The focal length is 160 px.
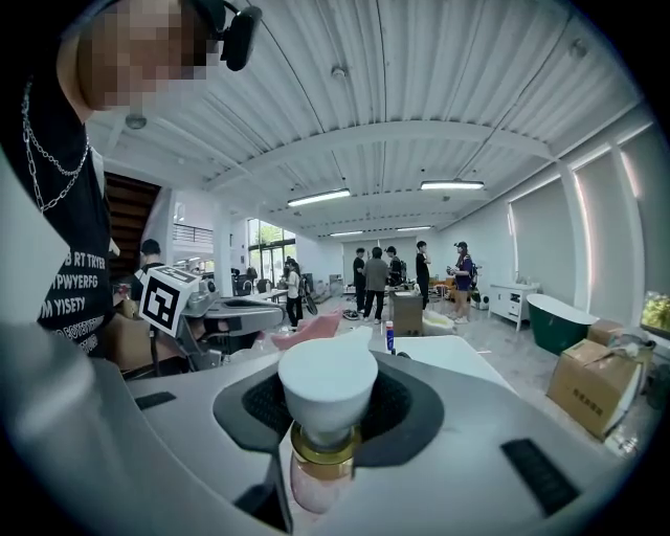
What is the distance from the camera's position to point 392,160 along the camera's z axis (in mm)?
2089

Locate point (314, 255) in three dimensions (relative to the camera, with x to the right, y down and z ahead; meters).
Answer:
(-0.685, -0.567, 5.826)

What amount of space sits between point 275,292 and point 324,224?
2854 mm

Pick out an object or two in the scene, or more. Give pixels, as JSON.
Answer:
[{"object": "pink bottle", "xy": [328, 393]}]

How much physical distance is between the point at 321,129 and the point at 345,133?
29.2cm

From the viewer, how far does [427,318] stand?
2667 mm

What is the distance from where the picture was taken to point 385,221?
500.7cm

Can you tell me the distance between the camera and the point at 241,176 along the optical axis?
1.89 meters

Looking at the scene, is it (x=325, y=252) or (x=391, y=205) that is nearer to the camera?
(x=391, y=205)

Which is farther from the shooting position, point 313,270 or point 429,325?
point 313,270

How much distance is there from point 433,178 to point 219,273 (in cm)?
436.2

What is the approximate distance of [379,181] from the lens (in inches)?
108.96

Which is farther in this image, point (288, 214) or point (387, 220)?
point (387, 220)

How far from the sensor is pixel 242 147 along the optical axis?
1562 mm

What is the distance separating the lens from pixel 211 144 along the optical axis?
4.449 feet

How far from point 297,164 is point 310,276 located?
13.689 ft

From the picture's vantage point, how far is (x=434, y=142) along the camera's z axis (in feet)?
5.17

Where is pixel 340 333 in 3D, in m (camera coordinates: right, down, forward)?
(0.158, 1.256, 3.042)
